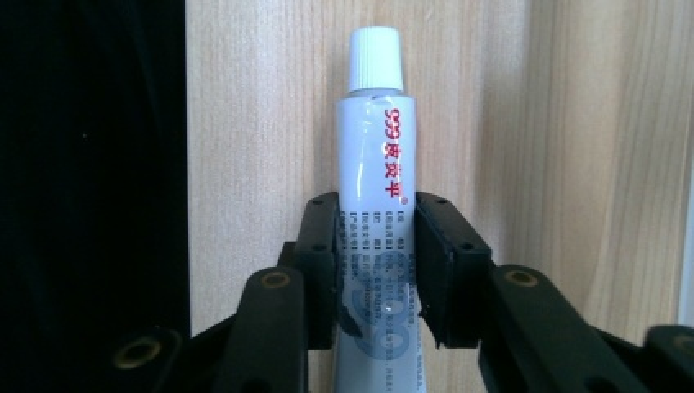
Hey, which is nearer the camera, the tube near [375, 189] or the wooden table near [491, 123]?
tube

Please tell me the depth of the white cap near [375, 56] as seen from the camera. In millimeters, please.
80

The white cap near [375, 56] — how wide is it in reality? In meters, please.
0.011

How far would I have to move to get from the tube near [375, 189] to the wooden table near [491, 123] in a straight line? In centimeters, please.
5.1

